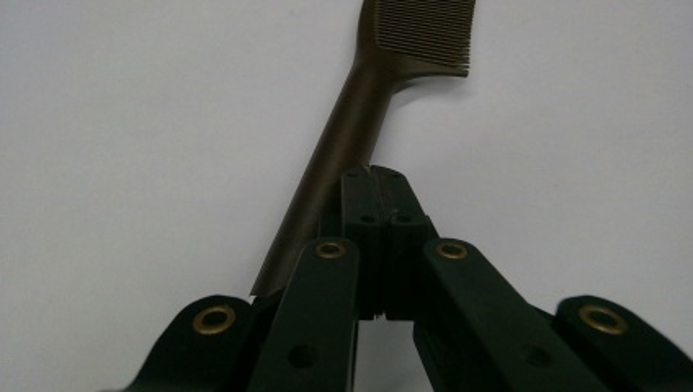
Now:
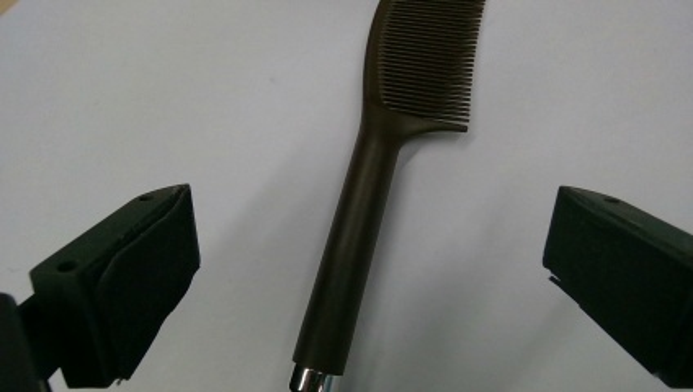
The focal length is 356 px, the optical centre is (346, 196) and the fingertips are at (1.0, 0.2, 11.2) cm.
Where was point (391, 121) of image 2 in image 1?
[386, 61]
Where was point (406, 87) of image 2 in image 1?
[403, 29]
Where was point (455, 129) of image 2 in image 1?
[454, 74]
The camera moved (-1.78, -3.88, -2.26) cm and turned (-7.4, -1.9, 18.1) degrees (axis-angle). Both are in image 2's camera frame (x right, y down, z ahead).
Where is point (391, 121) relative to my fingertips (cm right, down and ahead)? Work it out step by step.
In image 1: (386, 61)
Lens distortion: small
Corrected for the turn = (386, 61) rotated by (7.4, 1.9, -18.1) degrees = (346, -3)
Disparity in y = -3 - 121 = -124 px
Pixels from centre = -3 - 196 = -199 px
Depth = (focal length * move down - pixels from centre * move ahead) / disparity = (356 * (-3.88) - (-199) * (-2.26)) / (-124) = (-1381.28 - 449.74) / (-124) = -1831.02 / (-124) = 14.8 cm
Right of the camera = (x - centre x) * depth / focal length = (391 - 346) * 14.8 / 356 = 1.9 cm
Down from the camera = (y - centre y) * depth / focal length = (121 - 196) * 14.8 / 356 = -3.1 cm
Offset = (right, down, depth) - fingertips = (1.9, -3.1, 14.8) - (1.0, 0.2, 11.2) = (0.9, -3.3, 3.6) cm
Would the fingertips close on that exact spot? no
